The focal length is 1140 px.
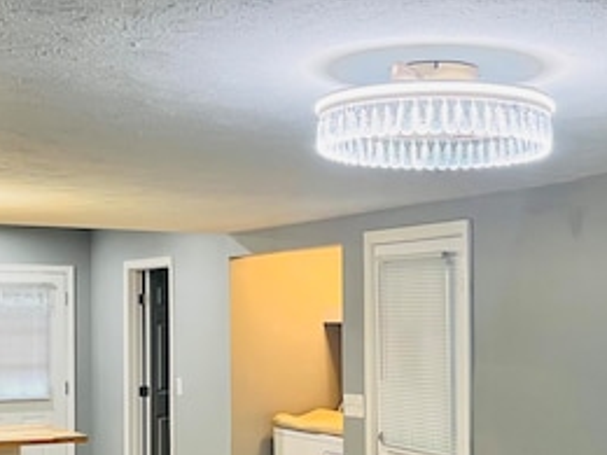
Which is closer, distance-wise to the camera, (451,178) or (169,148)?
(169,148)

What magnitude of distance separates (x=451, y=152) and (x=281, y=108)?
46 cm

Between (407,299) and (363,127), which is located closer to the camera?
(363,127)

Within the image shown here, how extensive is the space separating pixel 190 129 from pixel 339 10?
4.35 ft

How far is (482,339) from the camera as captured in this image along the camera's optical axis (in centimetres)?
497

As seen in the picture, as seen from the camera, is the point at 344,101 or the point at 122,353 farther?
the point at 122,353

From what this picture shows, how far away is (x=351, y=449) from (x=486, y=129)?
374 centimetres

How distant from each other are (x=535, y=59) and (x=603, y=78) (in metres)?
0.27

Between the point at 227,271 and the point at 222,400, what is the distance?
0.83 meters

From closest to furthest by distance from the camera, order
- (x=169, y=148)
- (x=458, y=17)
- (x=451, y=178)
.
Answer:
(x=458, y=17), (x=169, y=148), (x=451, y=178)

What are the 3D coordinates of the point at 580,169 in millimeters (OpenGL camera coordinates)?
(1022, 214, -4211)

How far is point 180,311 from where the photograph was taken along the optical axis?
26.0ft

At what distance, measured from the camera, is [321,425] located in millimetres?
6847

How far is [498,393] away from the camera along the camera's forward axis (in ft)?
15.9

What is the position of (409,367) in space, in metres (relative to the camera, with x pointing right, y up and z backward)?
(0.52, -0.68, -5.50)

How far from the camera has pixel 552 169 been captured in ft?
13.8

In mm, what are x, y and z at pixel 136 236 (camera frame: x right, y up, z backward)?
(-1257, -80, -8761)

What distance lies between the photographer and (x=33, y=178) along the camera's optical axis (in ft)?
14.5

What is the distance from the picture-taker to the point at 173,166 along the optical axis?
13.5 ft

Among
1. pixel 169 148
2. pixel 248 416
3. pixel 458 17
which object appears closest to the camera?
pixel 458 17

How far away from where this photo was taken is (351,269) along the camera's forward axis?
6.00 meters

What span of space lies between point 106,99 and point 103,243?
6659mm

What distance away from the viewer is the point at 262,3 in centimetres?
200
